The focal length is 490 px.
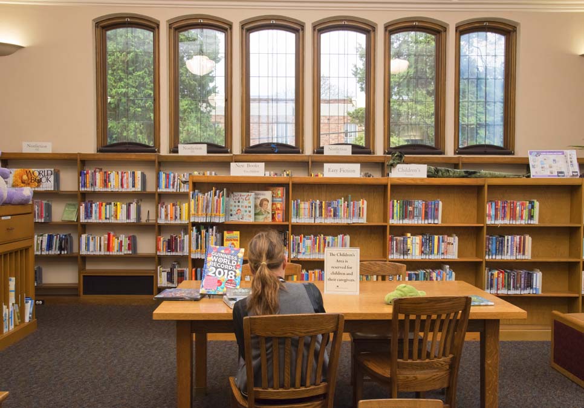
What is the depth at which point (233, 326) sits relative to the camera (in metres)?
2.48

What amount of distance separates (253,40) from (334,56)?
1245 mm

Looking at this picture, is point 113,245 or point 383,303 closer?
point 383,303

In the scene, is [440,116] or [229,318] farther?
[440,116]

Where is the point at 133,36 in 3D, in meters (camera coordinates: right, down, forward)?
(-2.36, -2.49, 7.23)

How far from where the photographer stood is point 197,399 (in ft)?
11.2

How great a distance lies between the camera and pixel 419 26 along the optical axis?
24.0 ft

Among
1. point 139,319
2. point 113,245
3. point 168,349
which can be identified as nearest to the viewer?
point 168,349

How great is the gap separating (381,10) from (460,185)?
11.2 feet

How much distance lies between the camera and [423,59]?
739 centimetres

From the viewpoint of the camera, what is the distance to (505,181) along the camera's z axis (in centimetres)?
488

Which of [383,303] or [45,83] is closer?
[383,303]

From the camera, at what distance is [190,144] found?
23.1ft

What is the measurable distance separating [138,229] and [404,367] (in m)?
5.37

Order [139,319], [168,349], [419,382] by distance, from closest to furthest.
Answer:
[419,382] → [168,349] → [139,319]

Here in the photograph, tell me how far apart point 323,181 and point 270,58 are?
126 inches

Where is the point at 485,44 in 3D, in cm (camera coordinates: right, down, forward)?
(294, -243, 741)

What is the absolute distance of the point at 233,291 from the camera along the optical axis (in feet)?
9.46

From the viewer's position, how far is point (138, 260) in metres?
7.05

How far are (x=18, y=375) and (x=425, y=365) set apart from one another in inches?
126

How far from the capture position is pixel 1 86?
22.8ft

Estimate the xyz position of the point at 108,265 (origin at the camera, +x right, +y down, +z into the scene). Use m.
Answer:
(-2.65, 0.88, 7.03)

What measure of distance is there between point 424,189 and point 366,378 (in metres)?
2.32
